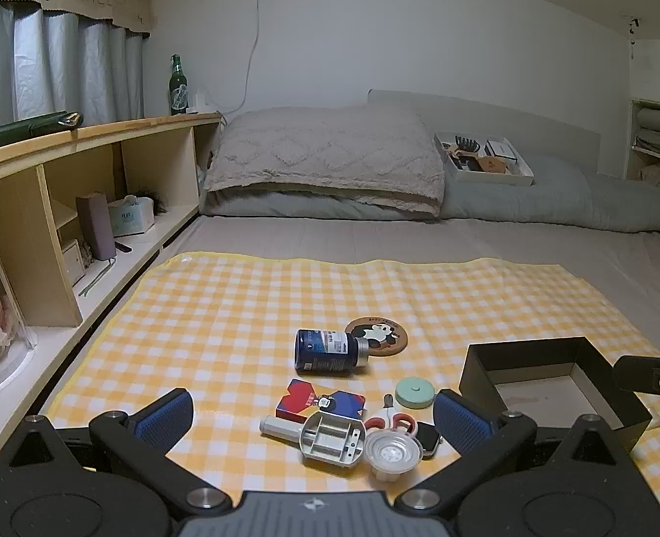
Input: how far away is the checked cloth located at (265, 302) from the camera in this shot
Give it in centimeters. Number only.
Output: 62.1
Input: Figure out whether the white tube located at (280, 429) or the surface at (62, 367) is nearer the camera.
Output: white tube located at (280, 429)
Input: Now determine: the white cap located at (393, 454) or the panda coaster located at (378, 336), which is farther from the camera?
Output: panda coaster
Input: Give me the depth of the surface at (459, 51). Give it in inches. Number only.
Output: 47.6
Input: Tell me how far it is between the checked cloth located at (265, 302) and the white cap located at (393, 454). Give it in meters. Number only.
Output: 0.377
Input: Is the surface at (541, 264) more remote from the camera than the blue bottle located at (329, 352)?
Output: Yes
